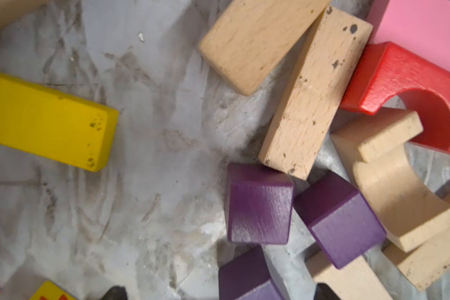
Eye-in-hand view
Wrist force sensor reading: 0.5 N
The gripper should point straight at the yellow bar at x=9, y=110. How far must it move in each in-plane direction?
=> Jog 9.6 centimeters left and 4.7 centimeters up.
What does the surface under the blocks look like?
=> Grey, marbled and smudged
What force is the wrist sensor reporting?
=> The wrist force sensor is reporting 0.5 N.
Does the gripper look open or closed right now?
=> Open
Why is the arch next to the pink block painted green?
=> The arch next to the pink block is red, not green.
